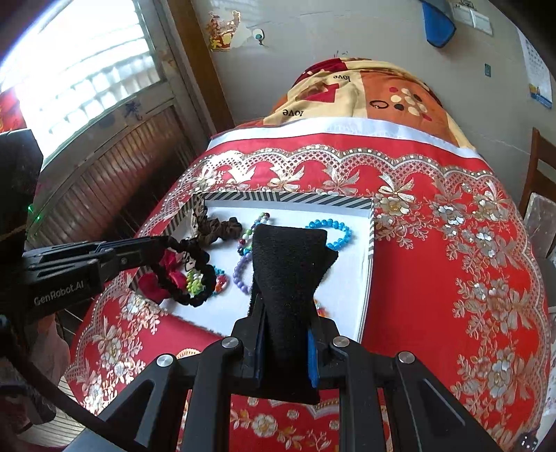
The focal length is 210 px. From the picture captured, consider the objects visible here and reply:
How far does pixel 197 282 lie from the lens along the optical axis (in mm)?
278

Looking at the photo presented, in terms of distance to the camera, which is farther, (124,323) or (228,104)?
(228,104)

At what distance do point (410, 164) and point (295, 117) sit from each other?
0.298 metres

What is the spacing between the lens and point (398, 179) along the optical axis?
0.342 m

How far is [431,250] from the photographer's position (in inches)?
9.77

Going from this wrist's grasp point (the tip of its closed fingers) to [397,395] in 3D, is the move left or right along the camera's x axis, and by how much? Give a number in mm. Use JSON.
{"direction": "right", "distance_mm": 40}

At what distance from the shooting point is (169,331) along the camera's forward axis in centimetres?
25.6

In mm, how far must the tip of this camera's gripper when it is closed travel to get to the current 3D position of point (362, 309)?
116

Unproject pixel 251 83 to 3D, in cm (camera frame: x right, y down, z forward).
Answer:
(-10.9, -63.0, 64.7)

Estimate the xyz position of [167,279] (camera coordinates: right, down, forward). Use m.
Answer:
(-0.097, 0.028, 0.165)

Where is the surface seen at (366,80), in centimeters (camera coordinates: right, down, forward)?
(25.8, -49.6, 45.7)

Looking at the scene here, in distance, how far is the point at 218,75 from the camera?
0.640m

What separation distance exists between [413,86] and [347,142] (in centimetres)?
36.2

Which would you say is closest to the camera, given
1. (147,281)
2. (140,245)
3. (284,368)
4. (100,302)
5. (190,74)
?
(284,368)

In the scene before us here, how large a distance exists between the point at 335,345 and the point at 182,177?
1.913 ft

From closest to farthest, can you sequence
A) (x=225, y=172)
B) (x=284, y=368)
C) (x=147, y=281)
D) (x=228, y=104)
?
(x=284, y=368) < (x=147, y=281) < (x=225, y=172) < (x=228, y=104)

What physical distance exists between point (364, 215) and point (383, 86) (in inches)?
18.17

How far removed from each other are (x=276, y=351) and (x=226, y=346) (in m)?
0.024

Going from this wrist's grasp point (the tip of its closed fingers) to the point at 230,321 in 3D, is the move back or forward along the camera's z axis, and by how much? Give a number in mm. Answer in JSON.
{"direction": "forward", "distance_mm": 119}

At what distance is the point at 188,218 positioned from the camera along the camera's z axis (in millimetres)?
377

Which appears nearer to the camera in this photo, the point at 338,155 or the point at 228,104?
the point at 338,155

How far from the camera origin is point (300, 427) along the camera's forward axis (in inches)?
6.19

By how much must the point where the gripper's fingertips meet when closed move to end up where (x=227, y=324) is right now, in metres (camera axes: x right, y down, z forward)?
(-0.065, 0.059, 0.117)

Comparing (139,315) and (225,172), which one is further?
(225,172)

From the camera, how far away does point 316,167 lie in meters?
0.394

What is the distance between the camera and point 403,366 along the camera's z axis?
0.200ft

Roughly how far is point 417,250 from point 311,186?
0.222 metres
